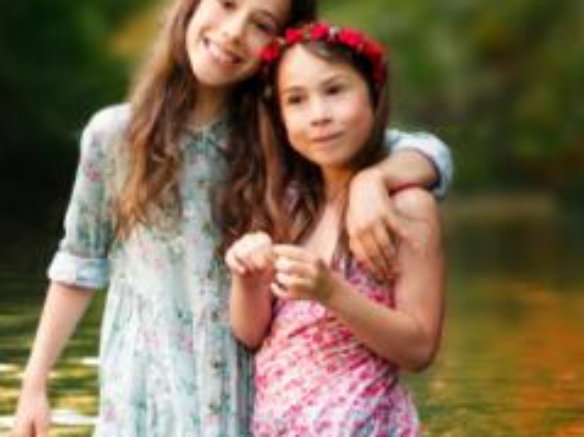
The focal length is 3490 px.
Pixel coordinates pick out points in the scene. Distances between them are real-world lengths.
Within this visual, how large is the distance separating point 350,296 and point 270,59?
2.13ft

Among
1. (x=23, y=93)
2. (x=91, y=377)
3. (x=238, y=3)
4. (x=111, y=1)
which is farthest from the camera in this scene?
(x=111, y=1)

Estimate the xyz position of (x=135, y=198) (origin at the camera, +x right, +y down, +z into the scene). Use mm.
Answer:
(-351, -44, 7831)

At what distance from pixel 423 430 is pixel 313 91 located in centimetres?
697

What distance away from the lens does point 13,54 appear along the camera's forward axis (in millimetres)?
50636

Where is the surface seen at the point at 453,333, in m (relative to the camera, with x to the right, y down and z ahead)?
(1.01, 0.72, 21.78)

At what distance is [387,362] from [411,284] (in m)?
0.20

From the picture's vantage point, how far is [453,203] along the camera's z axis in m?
67.1

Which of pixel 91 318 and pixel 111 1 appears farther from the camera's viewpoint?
pixel 111 1

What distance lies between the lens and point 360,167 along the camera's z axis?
25.5 ft

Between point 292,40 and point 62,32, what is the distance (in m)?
46.3

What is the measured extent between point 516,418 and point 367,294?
752 centimetres

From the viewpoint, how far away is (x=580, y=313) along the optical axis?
989 inches

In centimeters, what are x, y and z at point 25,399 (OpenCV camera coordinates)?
(-60, 41, 786)

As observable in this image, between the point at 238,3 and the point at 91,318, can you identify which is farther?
the point at 91,318

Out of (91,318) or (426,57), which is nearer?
(91,318)

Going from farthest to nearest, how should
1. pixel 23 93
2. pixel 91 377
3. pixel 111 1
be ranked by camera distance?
pixel 111 1
pixel 23 93
pixel 91 377

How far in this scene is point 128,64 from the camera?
5413cm

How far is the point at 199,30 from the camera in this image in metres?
7.82

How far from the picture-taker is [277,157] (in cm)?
790

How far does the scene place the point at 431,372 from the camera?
18.2 meters

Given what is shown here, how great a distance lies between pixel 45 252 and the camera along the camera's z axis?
34.1 ft

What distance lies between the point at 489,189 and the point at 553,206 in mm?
10208
